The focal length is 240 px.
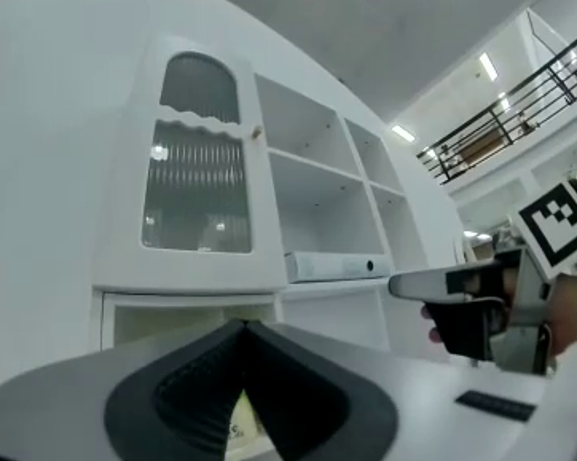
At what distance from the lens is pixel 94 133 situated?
511 millimetres

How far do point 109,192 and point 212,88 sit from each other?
35.7cm

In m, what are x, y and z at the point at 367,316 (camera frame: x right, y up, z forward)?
(0.315, -0.339, 0.945)

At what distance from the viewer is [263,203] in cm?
44.5

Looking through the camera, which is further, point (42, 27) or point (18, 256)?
point (42, 27)

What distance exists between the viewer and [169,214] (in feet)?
1.093

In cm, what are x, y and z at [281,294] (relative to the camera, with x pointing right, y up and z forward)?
(-1.1, -11.6, 43.8)

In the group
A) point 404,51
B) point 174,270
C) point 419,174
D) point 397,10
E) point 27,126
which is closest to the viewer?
point 174,270

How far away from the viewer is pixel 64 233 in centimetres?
40.7

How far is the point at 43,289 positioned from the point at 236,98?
0.626 m

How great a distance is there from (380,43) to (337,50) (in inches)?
37.27

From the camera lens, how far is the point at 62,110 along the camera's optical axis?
1.504 ft

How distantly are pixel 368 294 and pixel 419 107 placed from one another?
629.7cm

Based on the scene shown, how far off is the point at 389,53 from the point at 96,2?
5.599 meters

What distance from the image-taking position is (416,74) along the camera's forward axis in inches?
183.89

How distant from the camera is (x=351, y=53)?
4382 mm

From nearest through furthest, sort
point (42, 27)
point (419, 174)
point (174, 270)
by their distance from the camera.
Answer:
point (174, 270) → point (42, 27) → point (419, 174)

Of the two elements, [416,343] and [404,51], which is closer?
[416,343]

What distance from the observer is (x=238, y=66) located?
0.563 metres

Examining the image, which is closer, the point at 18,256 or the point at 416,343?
the point at 18,256

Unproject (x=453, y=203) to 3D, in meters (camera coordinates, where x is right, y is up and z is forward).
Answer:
(1.860, 0.264, 2.540)

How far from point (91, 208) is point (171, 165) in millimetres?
305

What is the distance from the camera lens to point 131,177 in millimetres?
309
